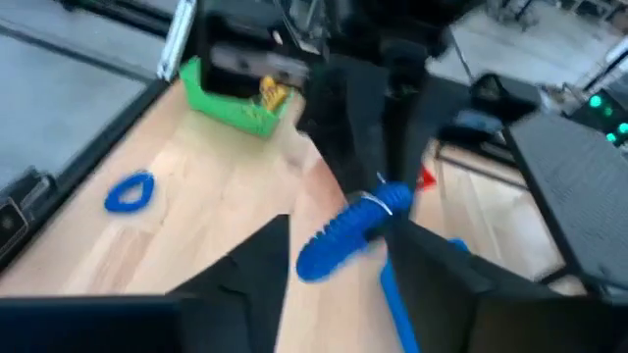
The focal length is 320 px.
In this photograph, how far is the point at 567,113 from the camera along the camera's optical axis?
10.553 ft

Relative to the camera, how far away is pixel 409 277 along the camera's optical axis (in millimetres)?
88

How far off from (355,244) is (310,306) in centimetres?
25.7

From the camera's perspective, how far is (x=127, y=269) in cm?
30.6

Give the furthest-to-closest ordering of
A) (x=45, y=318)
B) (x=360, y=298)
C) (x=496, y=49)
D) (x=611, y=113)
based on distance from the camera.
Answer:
(x=496, y=49)
(x=611, y=113)
(x=360, y=298)
(x=45, y=318)

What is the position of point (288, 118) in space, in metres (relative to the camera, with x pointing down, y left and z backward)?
(-0.096, 0.041, -0.543)

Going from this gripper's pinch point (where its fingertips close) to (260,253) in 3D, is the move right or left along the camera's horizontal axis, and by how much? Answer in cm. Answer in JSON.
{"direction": "left", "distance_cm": 2.3}

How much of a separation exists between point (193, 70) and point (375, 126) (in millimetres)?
395

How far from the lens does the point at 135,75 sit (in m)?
1.75

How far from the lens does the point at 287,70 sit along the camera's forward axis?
6.22 inches

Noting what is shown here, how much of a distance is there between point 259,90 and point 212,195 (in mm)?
243

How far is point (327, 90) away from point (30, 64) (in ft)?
6.70

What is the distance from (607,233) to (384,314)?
0.25m

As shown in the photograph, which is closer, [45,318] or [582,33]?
[45,318]

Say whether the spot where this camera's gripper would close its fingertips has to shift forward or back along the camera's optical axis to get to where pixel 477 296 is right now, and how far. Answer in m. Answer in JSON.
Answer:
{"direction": "back", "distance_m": 0.051}

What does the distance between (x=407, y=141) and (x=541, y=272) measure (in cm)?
49.4

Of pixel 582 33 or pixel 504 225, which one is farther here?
pixel 582 33

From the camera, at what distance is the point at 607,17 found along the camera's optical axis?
431.1 cm

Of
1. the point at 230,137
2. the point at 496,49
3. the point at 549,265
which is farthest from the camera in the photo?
the point at 496,49

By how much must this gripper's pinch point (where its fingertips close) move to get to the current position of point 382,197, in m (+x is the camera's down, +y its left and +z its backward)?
(-0.009, -0.017, -0.020)

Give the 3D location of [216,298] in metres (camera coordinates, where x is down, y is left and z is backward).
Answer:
(0.021, 0.017, -0.055)

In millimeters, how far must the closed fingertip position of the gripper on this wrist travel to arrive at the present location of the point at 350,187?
42

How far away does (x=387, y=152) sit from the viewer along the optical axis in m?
0.15

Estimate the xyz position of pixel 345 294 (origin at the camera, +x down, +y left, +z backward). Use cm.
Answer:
(13.7, -3.8, -36.2)

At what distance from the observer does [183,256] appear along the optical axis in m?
0.33

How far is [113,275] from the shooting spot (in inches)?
11.76

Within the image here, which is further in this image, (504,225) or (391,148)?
(504,225)
